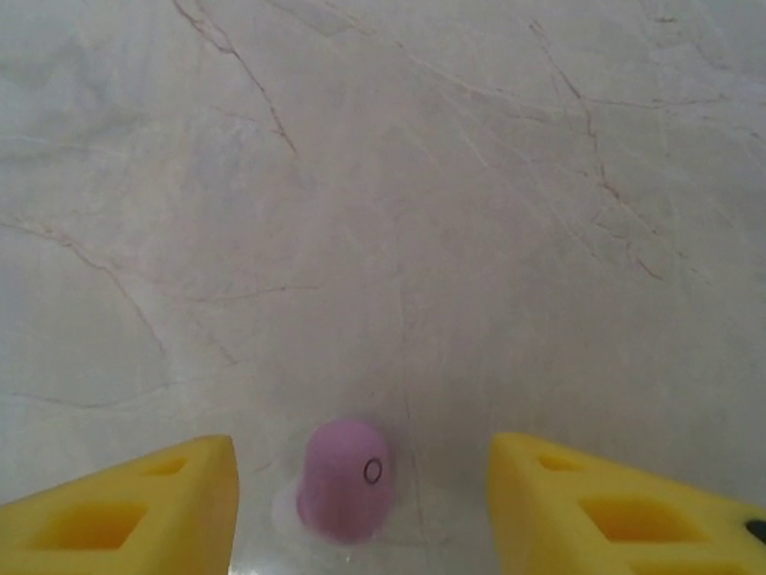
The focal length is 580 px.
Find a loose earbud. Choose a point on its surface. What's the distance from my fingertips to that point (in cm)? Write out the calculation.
Where the fingertips would meet: pixel (359, 464), depth ≈ 9.3 cm
Loose earbud: pixel (347, 477), depth ≈ 9.9 cm
Ahead = object depth - fingertip depth = 9.9 - 9.3 = 0.6 cm
Right of the fingertips ≈ -0.2 cm
Down from the fingertips ≈ 0.5 cm
Distance = √(ahead² + right² + down²) = √(0.6² + (-0.2)² + 0.5²) = 0.8 cm
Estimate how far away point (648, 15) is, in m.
0.099
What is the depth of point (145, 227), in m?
0.134
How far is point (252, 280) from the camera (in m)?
0.123
